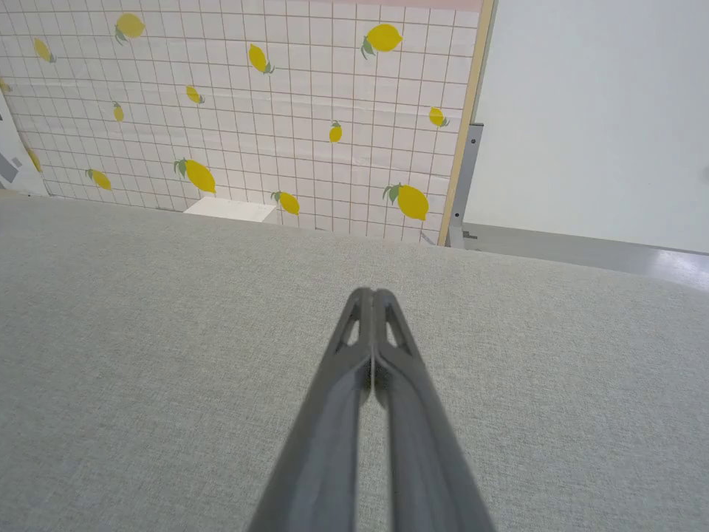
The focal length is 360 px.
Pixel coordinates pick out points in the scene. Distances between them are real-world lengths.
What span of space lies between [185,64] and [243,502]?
0.963 meters

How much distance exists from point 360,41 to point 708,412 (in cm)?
81.5

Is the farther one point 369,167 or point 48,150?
point 48,150

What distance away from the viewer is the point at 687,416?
26.0 cm

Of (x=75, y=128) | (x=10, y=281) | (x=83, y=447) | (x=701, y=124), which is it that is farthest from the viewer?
(x=75, y=128)

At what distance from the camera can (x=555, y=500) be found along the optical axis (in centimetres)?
20.6

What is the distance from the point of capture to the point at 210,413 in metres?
0.244

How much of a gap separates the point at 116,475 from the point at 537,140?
1.092 metres

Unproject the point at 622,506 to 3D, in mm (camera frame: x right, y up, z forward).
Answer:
(157, -141, 205)

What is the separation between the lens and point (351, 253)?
16.64 inches

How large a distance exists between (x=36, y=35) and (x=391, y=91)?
2.989 ft

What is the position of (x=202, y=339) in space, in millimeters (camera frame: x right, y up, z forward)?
(-122, -60, 296)

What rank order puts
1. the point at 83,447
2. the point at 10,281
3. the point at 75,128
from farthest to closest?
the point at 75,128
the point at 10,281
the point at 83,447

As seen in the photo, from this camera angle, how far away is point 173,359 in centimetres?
27.8

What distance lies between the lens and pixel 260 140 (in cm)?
92.7

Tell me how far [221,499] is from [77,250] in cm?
33.9

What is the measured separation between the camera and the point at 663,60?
0.818m

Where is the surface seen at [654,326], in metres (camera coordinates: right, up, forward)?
(0.295, -0.059, 0.347)

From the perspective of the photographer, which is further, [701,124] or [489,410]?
[701,124]

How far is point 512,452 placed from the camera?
22.9 centimetres

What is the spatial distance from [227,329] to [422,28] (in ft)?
2.385

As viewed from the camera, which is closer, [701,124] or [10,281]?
[10,281]

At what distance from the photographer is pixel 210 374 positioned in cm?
26.8
